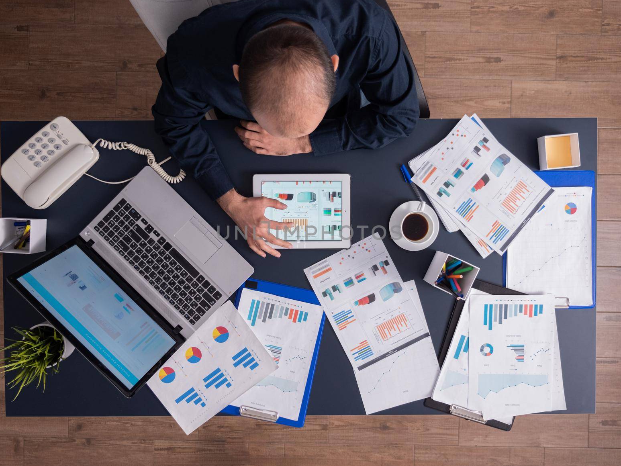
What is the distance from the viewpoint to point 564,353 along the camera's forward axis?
121 centimetres

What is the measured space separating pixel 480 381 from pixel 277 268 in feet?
2.16

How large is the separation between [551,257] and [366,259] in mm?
527

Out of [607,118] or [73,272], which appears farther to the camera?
[607,118]

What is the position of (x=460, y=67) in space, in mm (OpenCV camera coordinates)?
(687, -757, 1930)

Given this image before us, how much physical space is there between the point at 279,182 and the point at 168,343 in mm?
524

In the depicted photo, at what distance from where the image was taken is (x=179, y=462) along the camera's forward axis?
192 centimetres

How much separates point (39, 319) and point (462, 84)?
6.19ft

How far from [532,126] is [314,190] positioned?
2.12ft

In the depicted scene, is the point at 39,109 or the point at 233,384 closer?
the point at 233,384

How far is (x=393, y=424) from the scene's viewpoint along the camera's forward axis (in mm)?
1913

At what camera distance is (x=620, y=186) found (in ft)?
6.25

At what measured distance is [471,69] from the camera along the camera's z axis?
1931 mm

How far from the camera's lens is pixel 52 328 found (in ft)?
3.85

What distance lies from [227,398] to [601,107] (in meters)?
2.01

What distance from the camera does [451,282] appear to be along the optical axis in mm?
1148

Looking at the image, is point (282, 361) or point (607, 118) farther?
point (607, 118)

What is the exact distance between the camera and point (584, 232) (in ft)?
3.96

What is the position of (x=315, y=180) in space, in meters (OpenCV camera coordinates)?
(0.01, -0.15, 1.18)

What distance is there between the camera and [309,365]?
1199mm

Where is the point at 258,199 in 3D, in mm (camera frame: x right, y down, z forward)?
(-142, -91, 1161)
